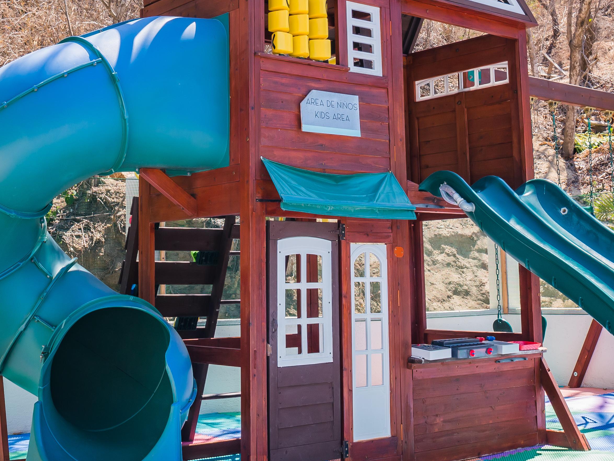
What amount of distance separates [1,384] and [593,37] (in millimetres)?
16111

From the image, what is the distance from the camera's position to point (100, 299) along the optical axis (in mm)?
6309

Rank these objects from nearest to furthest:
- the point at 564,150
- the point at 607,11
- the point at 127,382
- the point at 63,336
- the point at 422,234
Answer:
the point at 63,336
the point at 127,382
the point at 422,234
the point at 564,150
the point at 607,11

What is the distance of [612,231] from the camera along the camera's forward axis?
7.73 meters

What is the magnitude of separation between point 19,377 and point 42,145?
1.72 meters

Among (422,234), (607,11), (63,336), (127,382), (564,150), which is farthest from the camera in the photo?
(607,11)

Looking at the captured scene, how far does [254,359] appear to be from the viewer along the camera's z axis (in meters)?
6.67

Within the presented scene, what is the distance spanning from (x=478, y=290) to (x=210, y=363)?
6.12 metres

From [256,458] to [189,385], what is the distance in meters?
0.78

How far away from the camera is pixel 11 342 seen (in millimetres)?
6332

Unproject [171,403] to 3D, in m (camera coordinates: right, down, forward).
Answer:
(-0.95, 1.19, 6.25)

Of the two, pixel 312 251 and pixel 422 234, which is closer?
pixel 312 251

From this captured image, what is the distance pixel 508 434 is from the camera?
27.1 ft

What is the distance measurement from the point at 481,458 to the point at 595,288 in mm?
2104

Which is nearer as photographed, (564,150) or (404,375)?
(404,375)

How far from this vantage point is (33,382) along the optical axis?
6.31 metres

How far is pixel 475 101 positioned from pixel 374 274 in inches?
94.6

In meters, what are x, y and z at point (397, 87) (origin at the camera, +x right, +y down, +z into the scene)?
(0.80, -1.27, 7.68)

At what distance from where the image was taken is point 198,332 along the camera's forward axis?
877cm

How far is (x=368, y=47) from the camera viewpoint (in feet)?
24.7

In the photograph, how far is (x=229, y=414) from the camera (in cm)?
1080

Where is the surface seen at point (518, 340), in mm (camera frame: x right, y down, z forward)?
(2059, 1047, 8732)
